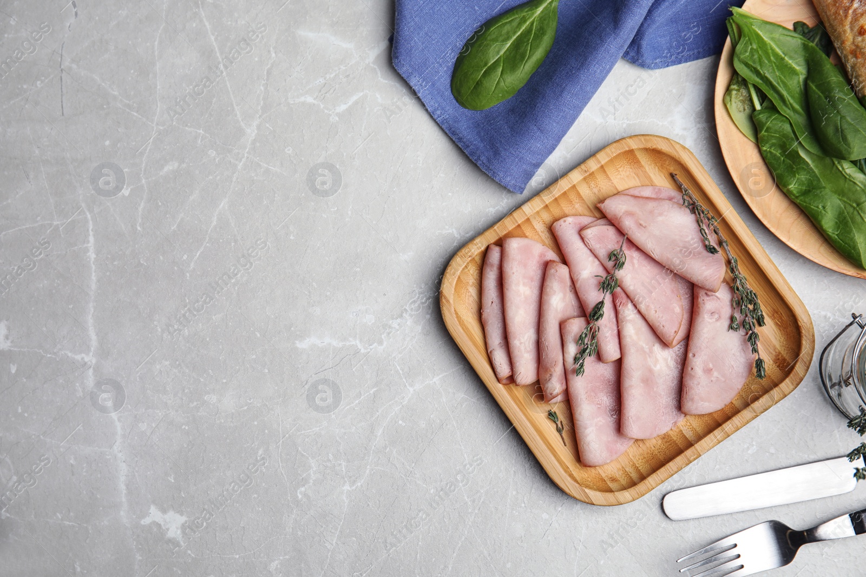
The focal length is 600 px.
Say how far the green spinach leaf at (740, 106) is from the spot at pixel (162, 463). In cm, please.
about 46.2 centimeters
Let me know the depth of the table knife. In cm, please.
about 41.3 centimeters
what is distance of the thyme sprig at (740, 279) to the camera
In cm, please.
about 38.4 centimeters
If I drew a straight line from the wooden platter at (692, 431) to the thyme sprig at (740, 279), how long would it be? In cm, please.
about 10.7 centimeters
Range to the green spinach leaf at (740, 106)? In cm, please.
about 39.2 centimeters
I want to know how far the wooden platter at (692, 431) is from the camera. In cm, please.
about 40.9 centimeters
